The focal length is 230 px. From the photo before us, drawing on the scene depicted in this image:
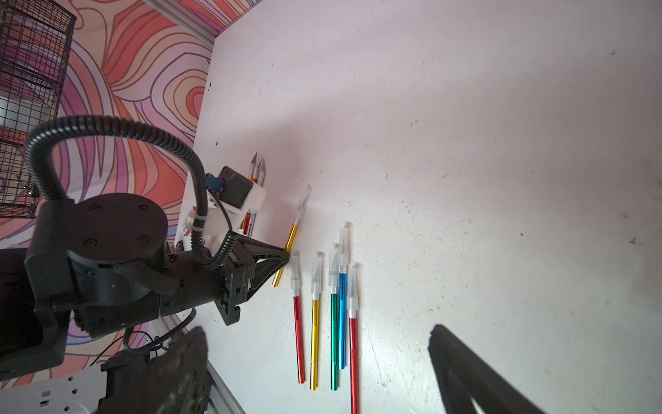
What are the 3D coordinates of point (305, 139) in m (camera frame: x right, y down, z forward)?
(-0.022, -0.094, 0.351)

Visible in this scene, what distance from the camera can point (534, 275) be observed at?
167mm

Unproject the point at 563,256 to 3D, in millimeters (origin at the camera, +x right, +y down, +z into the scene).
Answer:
(167, 32, 159)

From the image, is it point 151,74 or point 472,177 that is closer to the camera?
point 472,177

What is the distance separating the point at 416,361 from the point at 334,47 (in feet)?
1.240

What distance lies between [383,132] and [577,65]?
5.93 inches

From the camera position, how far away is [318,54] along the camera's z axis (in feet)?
1.186

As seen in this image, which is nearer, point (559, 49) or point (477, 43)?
point (559, 49)

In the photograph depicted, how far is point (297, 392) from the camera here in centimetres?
29.1

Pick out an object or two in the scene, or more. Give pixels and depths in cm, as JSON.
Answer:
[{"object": "held knife", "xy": [291, 241], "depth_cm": 33.4}]

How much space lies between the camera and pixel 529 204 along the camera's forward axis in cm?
17.4

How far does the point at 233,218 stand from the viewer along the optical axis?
10.13 inches

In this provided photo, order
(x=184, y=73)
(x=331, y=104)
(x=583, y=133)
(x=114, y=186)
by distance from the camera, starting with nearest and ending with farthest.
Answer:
(x=583, y=133) < (x=331, y=104) < (x=114, y=186) < (x=184, y=73)

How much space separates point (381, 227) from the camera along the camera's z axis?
0.820 feet

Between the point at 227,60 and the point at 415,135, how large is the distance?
0.562 meters

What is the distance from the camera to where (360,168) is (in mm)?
279

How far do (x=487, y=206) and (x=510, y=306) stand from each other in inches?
2.84

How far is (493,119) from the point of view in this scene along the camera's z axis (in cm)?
19.6
